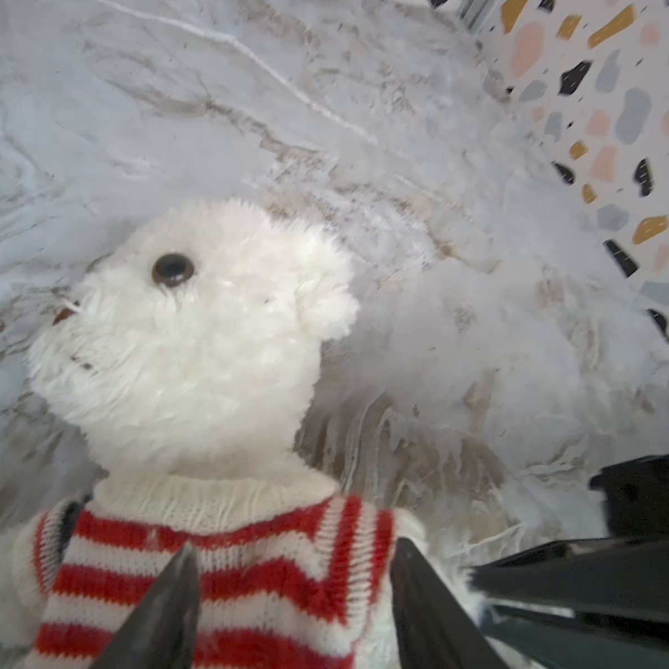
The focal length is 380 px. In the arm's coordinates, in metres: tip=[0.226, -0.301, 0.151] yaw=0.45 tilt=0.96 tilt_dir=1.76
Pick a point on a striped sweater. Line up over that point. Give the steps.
Striped sweater: at (295, 547)
Where the gripper would land: (256, 564)
Error right in the picture ~ 0.011 m
Error up in the picture ~ 0.005 m
Picture right, in the arm's axes = (cos(yaw), sin(yaw)) = (cos(0.45), sin(0.45)) = (0.900, 0.435)
Picture up, in the arm's axes = (-sin(yaw), cos(yaw)) = (-0.435, 0.900)
Move = error right * picture right + error up * picture up = 0.011 * (0.900, 0.435) + 0.005 * (-0.435, 0.900) = (0.008, 0.009) m
New position = tip + move = (0.226, -0.301) + (0.008, 0.009) = (0.234, -0.292) m
Distance to move = sqrt(0.008**2 + 0.009**2) = 0.012 m
Lined up already (within 0.02 m)? 0.012 < 0.02, so yes
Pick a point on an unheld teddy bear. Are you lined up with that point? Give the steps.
Unheld teddy bear: at (176, 356)
Where the gripper would land: (256, 564)
Error right in the picture ~ -0.033 m
Error up in the picture ~ 0.063 m
Picture right, in the arm's axes = (cos(yaw), sin(yaw)) = (cos(0.45), sin(0.45)) = (0.900, 0.435)
Picture up, in the arm's axes = (-sin(yaw), cos(yaw)) = (-0.435, 0.900)
Move = error right * picture right + error up * picture up = -0.033 * (0.900, 0.435) + 0.063 * (-0.435, 0.900) = (-0.057, 0.042) m
New position = tip + move = (0.226, -0.301) + (-0.057, 0.042) = (0.169, -0.259) m
Distance to move = sqrt((-0.057)**2 + 0.042**2) = 0.071 m
Lined up (within 0.02 m)? 0.071 >= 0.02, so no
